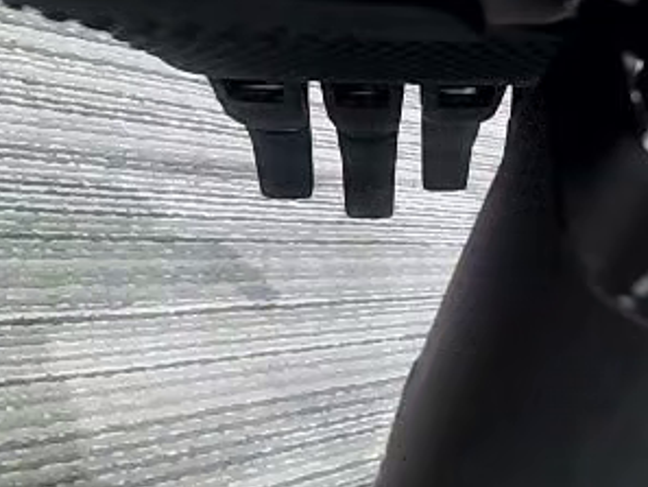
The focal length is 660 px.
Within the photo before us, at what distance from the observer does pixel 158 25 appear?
6.5 cm

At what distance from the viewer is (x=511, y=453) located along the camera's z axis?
2.44 inches

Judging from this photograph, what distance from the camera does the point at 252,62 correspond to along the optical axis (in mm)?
76

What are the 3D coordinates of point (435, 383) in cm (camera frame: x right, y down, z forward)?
(1.2, 1.5, 6.9)

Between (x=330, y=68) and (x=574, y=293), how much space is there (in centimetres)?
4.0

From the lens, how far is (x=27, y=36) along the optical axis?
0.284 meters

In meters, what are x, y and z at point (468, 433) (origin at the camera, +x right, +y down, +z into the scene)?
(0.014, 0.019, 0.065)

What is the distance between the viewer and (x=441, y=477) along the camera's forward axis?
69 millimetres

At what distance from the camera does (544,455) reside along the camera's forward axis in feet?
0.197

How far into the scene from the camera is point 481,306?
2.49 inches

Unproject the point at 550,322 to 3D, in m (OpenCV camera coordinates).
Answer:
(0.020, 0.007, 0.056)

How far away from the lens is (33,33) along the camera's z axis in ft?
0.939

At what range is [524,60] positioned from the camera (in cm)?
6.7
